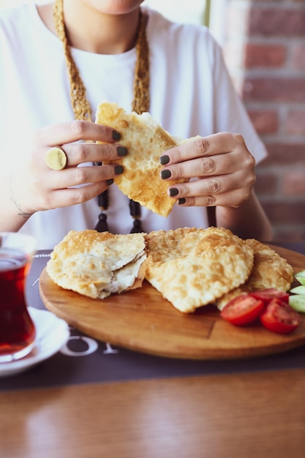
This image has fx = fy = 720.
Question: What distance is the torn pastry piece near column 141, row 157 from the camera at? Tell me briefly.
Answer: It's about 89.4 cm away.

Question: I'd like the distance from the camera to the spot at column 14, row 110. Tell me briefly.
Answer: Approximately 115.2 cm.

Question: Length of the straight line joining the cherry tomato half near column 242, row 309 and the torn pastry piece near column 141, row 157? Tell me briefly.
Answer: Best guess: 25.6 cm.

Question: The cherry tomato half near column 242, row 309 — depth? Tell me briefly.
Answer: 73.6 cm from the camera.

Question: please estimate depth for the spot at column 50, row 335
Tell me briefly.
Answer: It's 71.4 cm away.

Question: What's the distance to the spot at column 216, row 321 from the camera position? Tell me briefly.
Answer: Estimated at 75.5 cm.

Question: Where along the depth axis is the spot at column 167, row 347, counting from the camera? Tell me briefly.
Answer: Maybe 70.6 cm.

